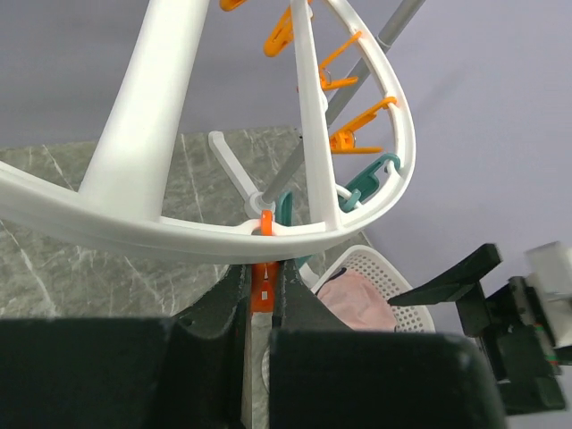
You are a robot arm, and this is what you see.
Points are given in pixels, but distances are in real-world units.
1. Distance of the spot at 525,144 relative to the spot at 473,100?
The distance is about 12.4cm.
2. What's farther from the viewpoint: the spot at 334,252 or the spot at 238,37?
The spot at 334,252 is deeper.
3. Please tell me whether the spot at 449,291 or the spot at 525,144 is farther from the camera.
The spot at 525,144.
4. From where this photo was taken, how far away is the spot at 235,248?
10.7cm or so.
